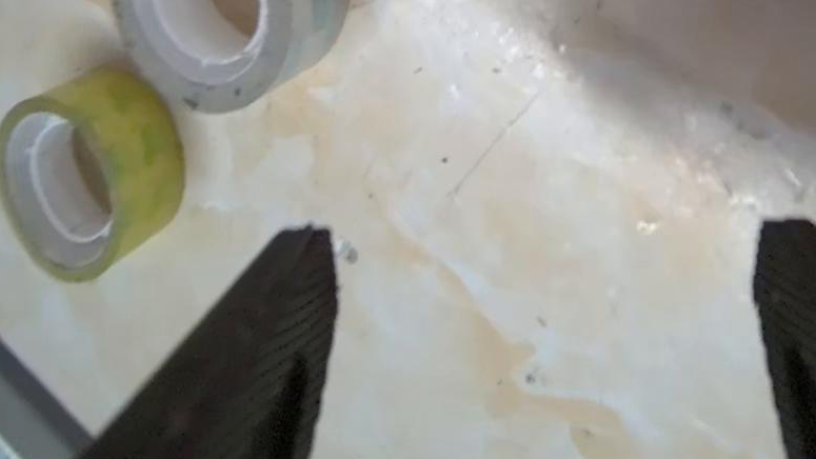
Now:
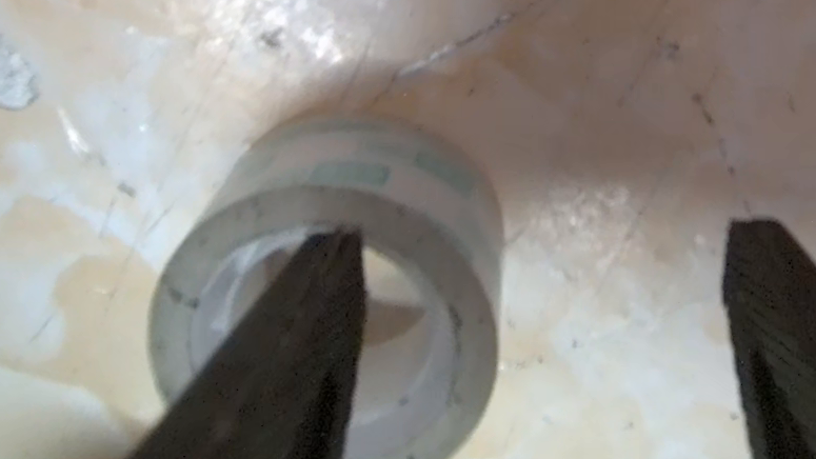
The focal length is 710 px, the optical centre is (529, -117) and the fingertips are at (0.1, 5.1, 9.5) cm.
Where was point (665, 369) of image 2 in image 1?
[442, 22]
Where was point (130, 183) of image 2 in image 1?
out of view
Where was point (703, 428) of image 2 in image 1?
[473, 79]
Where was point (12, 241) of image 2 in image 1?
out of view
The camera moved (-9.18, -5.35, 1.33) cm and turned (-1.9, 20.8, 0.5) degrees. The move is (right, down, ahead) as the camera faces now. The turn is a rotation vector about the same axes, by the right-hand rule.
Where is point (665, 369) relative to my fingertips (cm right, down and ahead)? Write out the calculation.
Match in image 1: (442, 22)
Lens distortion: small
Without the rotation = (442, 22) rotated by (1.9, -20.8, -0.5) degrees = (158, 15)
Disparity in x = 158 - 665 = -507 px
Pixels from centre = 158 - 529 = -371 px
Depth = (focal length × move right - pixels from centre × move ahead) / disparity = (710 × (-9.18) - (-371) × 1.33) / (-507) = (-6517.8 - (-493.43)) / (-507) = -6024.37 / (-507) = 11.9 cm
Right of the camera ≈ 2.3 cm
Down from the camera ≈ 7.6 cm
From the fingertips = (right, down, depth) - fingertips = (2.3, 7.6, 11.9) - (0.1, 5.1, 9.5) = (2.2, 2.5, 2.4) cm
Between the fingers? no
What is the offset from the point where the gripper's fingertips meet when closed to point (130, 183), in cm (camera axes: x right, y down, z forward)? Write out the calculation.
Match in image 1: out of view, so can't triangulate
Depth by eye ≈ 11.1 cm
Right of the camera ≈ -6.3 cm
Down from the camera ≈ 4.4 cm
From the fingertips = (right, down, depth) - fingertips = (-6.3, 4.4, 11.1) - (0.1, 5.1, 9.5) = (-6.4, -0.7, 1.6) cm
Between the fingers? no
